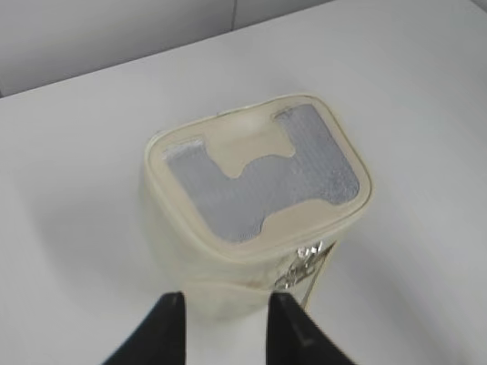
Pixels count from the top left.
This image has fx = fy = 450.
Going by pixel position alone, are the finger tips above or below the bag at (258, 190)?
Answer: In the 2D image, the finger tips are below the bag at (258, 190).
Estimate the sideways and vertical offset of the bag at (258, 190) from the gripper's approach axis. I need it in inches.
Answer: Aligning the claw with the bag at (258, 190) in the gripper frame takes 1.1 in right and 1.6 in down.
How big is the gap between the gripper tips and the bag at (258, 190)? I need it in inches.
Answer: The fingertips are 9.4 in from the bag at (258, 190).
